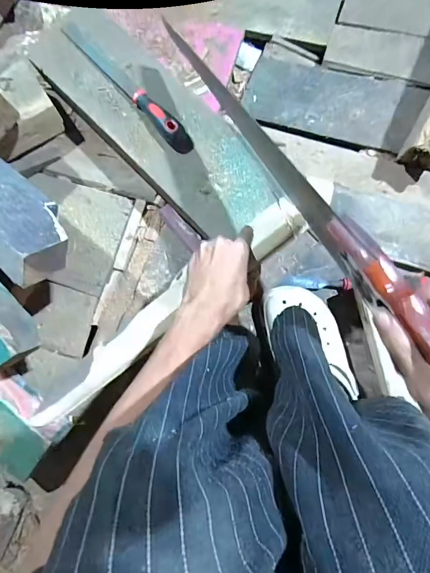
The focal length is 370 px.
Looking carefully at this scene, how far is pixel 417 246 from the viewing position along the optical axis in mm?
592

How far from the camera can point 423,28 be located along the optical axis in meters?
0.659

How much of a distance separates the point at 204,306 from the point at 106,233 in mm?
329

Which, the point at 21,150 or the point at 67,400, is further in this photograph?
the point at 21,150

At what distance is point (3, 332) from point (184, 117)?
1.304 ft

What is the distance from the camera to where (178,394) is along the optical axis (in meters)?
0.254

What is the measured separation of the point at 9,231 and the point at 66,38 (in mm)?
381

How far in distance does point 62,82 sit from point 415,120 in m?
0.590

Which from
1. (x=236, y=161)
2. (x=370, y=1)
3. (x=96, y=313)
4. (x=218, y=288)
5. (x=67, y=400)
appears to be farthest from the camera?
(x=370, y=1)

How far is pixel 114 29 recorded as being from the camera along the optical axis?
1.992 feet

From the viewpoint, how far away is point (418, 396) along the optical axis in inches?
10.14

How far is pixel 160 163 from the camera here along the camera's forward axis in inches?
22.20

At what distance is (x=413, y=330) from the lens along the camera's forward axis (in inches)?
10.19

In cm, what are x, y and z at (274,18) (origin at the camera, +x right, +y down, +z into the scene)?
(11.3, -50.5, 69.3)

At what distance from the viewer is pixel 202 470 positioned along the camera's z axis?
0.166 m

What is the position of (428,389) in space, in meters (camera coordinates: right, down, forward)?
(0.148, 0.072, 0.254)

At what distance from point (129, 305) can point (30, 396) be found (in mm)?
200

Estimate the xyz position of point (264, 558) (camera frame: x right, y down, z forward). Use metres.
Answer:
(0.018, 0.098, 0.132)

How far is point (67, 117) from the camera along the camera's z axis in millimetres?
673

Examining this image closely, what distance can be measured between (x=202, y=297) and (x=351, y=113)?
48.5cm

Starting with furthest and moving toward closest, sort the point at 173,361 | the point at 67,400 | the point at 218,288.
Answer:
the point at 67,400 → the point at 218,288 → the point at 173,361

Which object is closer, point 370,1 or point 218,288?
point 218,288
